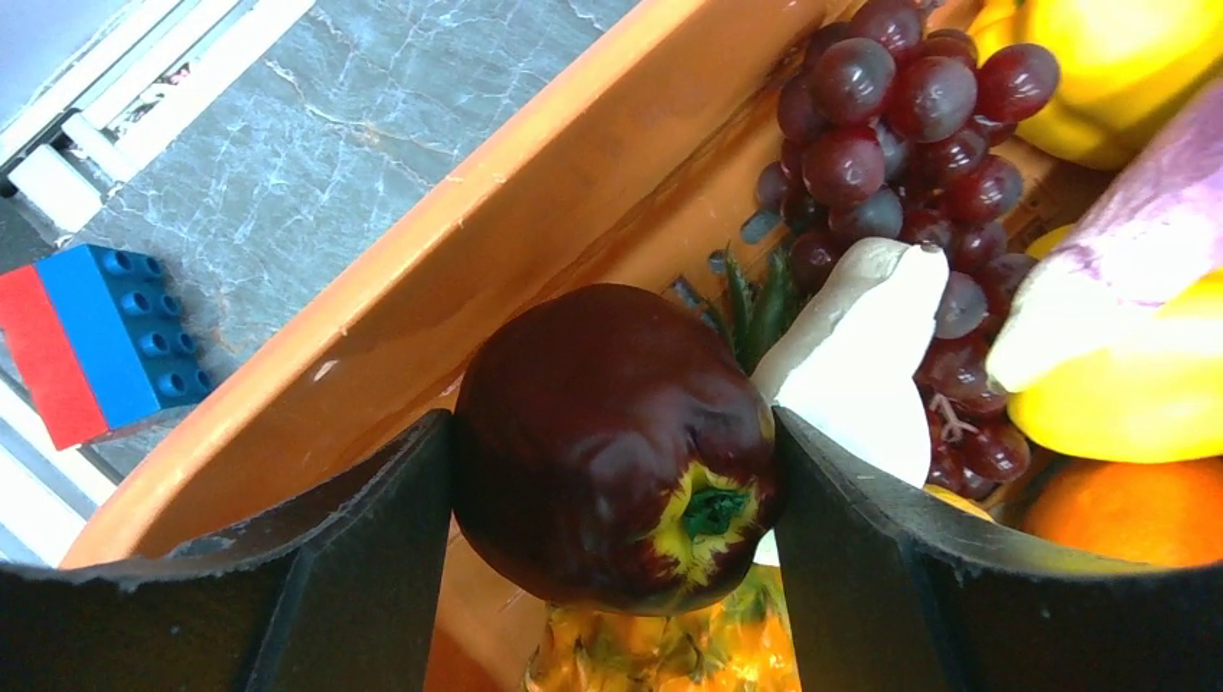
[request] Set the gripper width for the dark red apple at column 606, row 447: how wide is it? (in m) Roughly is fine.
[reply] ~0.06 m
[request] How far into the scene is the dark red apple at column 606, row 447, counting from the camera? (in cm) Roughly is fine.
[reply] ~11 cm
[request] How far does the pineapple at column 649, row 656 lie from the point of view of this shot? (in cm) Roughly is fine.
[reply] ~15 cm
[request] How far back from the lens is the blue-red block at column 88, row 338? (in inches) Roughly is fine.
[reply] ~8 in
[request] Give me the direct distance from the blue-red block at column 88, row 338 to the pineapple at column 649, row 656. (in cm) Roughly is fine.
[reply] ~22 cm
